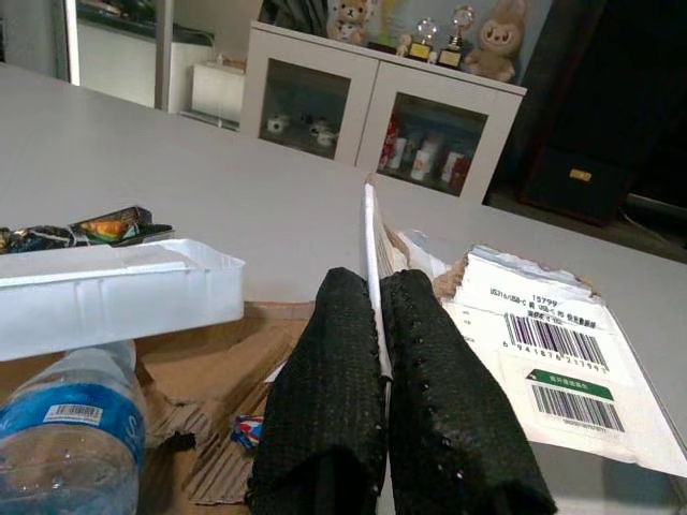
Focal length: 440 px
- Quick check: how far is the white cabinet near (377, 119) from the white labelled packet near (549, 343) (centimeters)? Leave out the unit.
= 100.3
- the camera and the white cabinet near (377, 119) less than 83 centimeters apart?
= Nope.
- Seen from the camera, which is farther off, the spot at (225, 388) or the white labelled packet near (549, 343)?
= spot at (225, 388)
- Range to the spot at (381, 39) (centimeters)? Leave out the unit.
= 122.6
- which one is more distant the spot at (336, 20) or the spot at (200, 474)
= spot at (336, 20)
